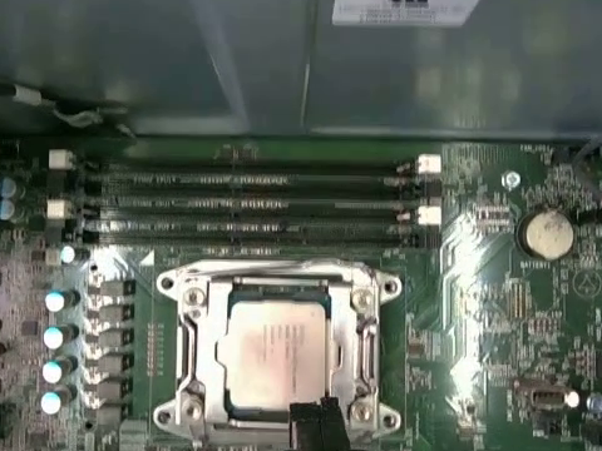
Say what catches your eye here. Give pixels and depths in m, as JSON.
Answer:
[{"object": "green motherboard", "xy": [489, 300], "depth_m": 0.213}]

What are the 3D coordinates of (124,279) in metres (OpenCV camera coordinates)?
(-0.074, 0.023, 0.205)

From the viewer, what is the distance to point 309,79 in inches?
5.99

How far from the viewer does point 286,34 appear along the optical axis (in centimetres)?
12.2

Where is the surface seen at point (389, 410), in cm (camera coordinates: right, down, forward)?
(3.7, 7.7, 20.7)

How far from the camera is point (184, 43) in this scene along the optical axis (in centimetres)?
12.9

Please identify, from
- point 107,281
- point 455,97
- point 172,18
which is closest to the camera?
point 172,18

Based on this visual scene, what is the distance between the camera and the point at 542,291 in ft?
0.702

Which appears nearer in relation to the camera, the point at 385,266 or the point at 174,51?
the point at 174,51

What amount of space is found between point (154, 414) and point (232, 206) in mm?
93

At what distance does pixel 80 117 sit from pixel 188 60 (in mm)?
73

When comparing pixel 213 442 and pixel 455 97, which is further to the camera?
pixel 213 442

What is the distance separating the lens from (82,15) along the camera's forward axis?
4.57 inches

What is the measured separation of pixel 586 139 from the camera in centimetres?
21.3

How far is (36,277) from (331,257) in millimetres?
125

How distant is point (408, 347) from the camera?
0.690ft

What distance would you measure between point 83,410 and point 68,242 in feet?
0.234

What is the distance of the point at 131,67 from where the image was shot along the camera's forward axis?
5.81 inches
